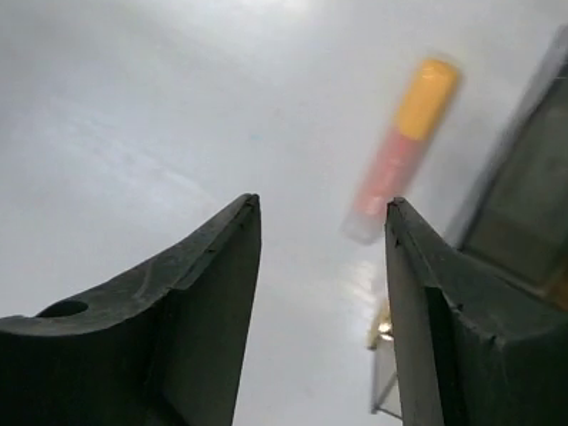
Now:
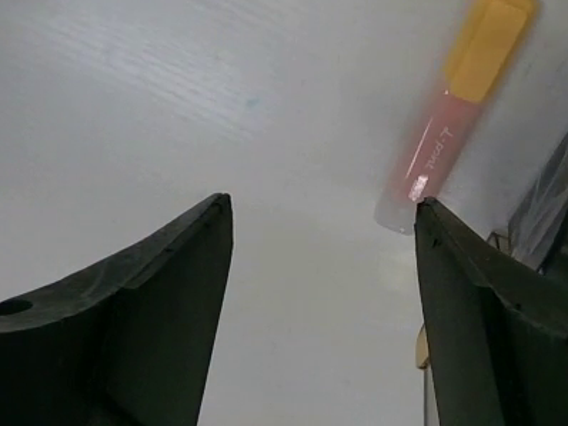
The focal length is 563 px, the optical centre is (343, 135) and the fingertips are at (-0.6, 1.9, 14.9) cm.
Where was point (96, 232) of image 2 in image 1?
[104, 242]
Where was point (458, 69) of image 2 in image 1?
[405, 115]
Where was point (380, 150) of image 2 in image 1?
[349, 176]
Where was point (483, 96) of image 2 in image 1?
[423, 136]
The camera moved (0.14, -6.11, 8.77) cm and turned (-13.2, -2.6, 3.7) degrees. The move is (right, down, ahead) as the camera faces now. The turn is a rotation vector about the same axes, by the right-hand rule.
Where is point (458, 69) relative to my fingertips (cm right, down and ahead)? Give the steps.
Same point in image 1: (405, 115)
Lens distortion: small
Without the rotation = (405, 115) rotated by (13.2, 2.6, -3.7) degrees = (428, -24)
Disparity in y = -24 - 69 = -93 px
Pixels from centre = -24 - 135 = -159 px
Depth = (focal length · move down - pixels from centre · move ahead) / disparity = (563 · (-6.11) - (-159) · 8.77) / (-93) = (-3439.93 - (-1394.43)) / (-93) = -2045.5 / (-93) = 22.0 cm
Right of the camera = (x - centre x) · depth / focal length = (458 - 343) · 22.0 / 563 = 4.5 cm
Down from the camera = (y - centre y) · depth / focal length = (69 - 135) · 22.0 / 563 = -2.6 cm
Offset = (right, down, depth) - fingertips = (4.5, -2.6, 22.0) - (-0.6, 1.9, 14.9) = (5.1, -4.5, 7.1) cm
Would closing now pinch that exact spot? no
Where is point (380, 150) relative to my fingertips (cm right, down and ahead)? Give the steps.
Same point in image 1: (349, 176)
Lens distortion: small
Without the rotation = (349, 176) rotated by (13.2, 2.6, -3.7) degrees = (373, 44)
Disparity in y = 44 - 150 = -106 px
Pixels from centre = 44 - 135 = -91 px
Depth = (focal length · move down - pixels from centre · move ahead) / disparity = (563 · (-6.11) - (-91) · 8.77) / (-106) = (-3439.93 - (-798.07)) / (-106) = -2641.86 / (-106) = 24.9 cm
Right of the camera = (x - centre x) · depth / focal length = (380 - 343) · 24.9 / 563 = 1.6 cm
Down from the camera = (y - centre y) · depth / focal length = (150 - 135) · 24.9 / 563 = 0.7 cm
Offset = (right, down, depth) - fingertips = (1.6, 0.7, 24.9) - (-0.6, 1.9, 14.9) = (2.2, -1.2, 10.0) cm
Would closing now pinch that exact spot? no
